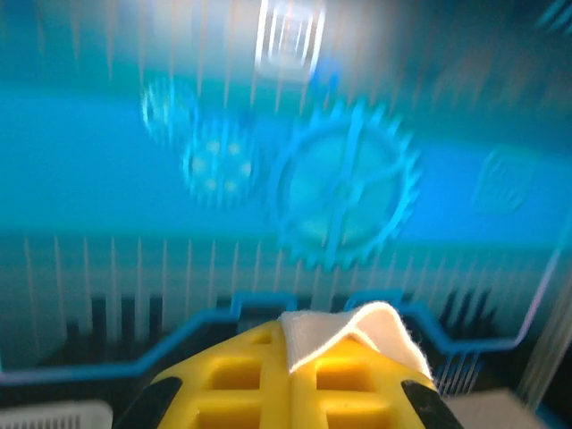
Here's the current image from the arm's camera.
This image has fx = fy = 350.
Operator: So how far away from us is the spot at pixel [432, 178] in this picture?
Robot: It's 61.8 cm away.
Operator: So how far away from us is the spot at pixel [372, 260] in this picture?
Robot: It's 64.6 cm away.
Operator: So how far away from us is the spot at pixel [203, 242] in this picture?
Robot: It's 55.4 cm away.
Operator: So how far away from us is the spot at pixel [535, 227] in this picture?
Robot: It's 71.5 cm away.
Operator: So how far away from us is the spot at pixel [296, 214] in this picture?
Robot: It's 57.8 cm away.
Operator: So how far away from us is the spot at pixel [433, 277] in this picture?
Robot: It's 69.5 cm away.
